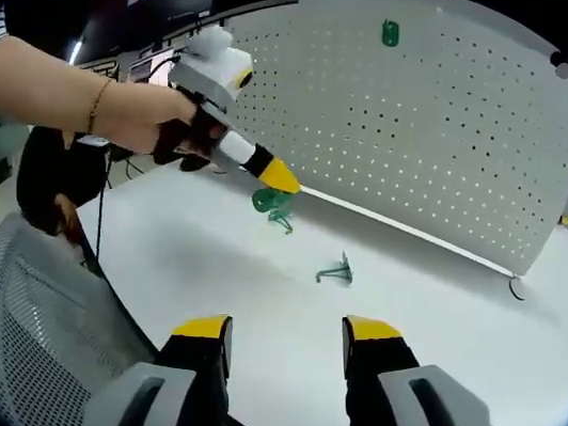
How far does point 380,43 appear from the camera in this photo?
0.24m

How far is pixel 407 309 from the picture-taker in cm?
22.7

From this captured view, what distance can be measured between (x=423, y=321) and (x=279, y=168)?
24.2cm

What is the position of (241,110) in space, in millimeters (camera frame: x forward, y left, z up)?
(457, 93, 227)

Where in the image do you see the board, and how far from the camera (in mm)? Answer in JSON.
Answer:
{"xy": [441, 121], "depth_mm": 248}

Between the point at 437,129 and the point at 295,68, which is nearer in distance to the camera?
the point at 437,129

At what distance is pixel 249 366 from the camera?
173 millimetres

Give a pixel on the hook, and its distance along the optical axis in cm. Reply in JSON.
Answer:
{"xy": [270, 203], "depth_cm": 23.9}

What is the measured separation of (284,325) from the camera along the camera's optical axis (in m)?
0.21

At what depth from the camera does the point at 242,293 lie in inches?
9.74

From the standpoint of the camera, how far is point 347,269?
27.2cm

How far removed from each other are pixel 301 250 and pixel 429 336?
0.21m

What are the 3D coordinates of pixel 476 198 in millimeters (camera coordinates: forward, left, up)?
(256, -300, 23)

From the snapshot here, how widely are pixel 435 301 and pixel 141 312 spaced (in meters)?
0.36

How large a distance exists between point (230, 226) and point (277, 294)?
0.480 feet

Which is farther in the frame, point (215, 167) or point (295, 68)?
point (215, 167)

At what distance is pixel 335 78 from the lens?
0.31 m

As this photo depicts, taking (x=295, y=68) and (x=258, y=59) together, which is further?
(x=258, y=59)

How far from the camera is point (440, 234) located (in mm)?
320
